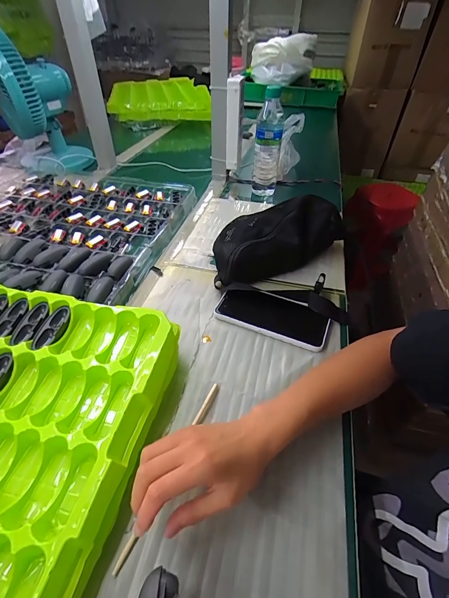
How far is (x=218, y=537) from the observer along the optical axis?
0.897ft

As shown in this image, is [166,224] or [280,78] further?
[280,78]

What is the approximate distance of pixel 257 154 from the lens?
2.318 ft

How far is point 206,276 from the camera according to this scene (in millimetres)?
533

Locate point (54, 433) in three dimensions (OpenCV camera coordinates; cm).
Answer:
(-16.1, 12.8, 28.9)

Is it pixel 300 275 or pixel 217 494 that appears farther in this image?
pixel 300 275

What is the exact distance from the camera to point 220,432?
10.94 inches

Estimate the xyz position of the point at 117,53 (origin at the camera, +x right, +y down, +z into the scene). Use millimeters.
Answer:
(-696, -1592, 1977)

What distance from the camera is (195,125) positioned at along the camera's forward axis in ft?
4.001

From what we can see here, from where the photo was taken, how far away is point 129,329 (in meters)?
0.388

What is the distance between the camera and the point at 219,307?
467 mm

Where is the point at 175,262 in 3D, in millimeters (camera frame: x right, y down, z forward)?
(-90, -66, 562)

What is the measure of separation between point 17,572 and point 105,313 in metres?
0.249

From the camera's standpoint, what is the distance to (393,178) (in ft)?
6.760

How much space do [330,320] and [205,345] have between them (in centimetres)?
19.1

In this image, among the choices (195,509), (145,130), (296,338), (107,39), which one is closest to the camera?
(195,509)

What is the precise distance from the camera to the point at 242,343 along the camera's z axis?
1.430 ft

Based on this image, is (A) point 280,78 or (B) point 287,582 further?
(A) point 280,78

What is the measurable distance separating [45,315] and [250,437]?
29.9cm

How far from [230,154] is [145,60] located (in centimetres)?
174.0

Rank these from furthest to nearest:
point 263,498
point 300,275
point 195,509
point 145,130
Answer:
point 145,130 > point 300,275 > point 263,498 > point 195,509

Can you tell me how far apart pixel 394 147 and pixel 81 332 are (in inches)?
88.97

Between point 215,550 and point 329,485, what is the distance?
0.124 metres
